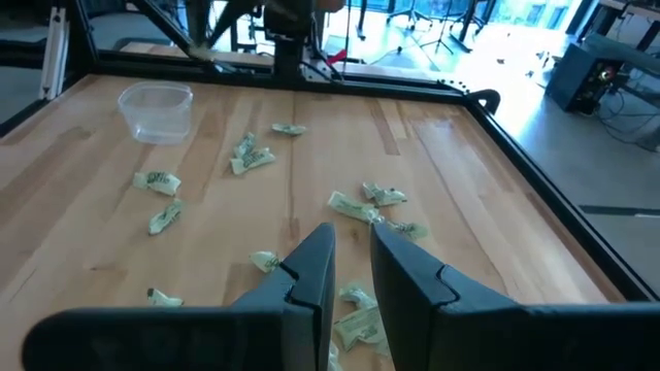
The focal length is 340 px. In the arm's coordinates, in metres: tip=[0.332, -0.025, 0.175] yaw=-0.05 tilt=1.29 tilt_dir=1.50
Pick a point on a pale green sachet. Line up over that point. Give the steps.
Pale green sachet: at (159, 180)
Spot straight below the gripper: below the picture
Error right in the picture: about -0.193 m
Error up in the picture: about 0.234 m
Picture right, in the arm's axes = (cos(yaw), sin(yaw)) = (cos(-0.05), sin(-0.05)) = (0.999, -0.050)
Picture up, in the arm's axes = (-sin(yaw), cos(yaw)) = (0.050, 0.999)
Move = error right * picture right + error up * picture up = -0.193 * (0.999, -0.050) + 0.234 * (0.050, 0.999) = (-0.181, 0.243) m
New position = tip + move = (0.332, -0.025) + (-0.181, 0.243) = (0.151, 0.218) m
Length of the move = sqrt((-0.181)^2 + 0.243^2) = 0.303 m
Lined up to begin with (within 0.02 m)? 0.303 >= 0.02, so no
